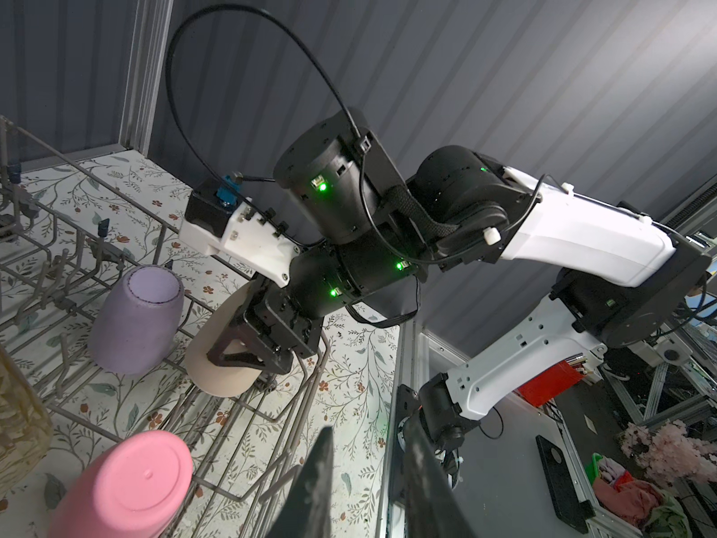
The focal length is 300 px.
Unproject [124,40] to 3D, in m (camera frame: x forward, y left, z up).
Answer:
(0.565, 0.427, 0.391)

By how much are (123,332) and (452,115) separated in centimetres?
57.9

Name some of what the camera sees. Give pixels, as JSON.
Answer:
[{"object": "tilted beige cup", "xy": [220, 321]}]

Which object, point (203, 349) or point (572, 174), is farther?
point (572, 174)

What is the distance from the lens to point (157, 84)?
638 millimetres

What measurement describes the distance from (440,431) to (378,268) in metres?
0.327

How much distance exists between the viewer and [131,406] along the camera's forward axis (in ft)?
1.186

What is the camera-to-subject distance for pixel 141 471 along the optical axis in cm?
21.8

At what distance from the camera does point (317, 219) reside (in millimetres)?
210

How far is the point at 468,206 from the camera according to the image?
21.1 centimetres

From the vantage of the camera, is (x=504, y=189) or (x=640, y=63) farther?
(x=640, y=63)

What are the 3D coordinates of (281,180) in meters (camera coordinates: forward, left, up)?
(0.197, 0.049, 0.053)

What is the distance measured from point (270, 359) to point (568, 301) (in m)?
0.356

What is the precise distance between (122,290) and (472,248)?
1.057 ft

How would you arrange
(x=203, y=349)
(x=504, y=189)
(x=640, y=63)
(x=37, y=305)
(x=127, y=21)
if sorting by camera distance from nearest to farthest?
1. (x=504, y=189)
2. (x=203, y=349)
3. (x=37, y=305)
4. (x=640, y=63)
5. (x=127, y=21)

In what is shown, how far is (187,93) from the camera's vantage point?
0.634 metres

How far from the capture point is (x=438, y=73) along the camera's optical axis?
0.529 m

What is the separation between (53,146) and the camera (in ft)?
1.828
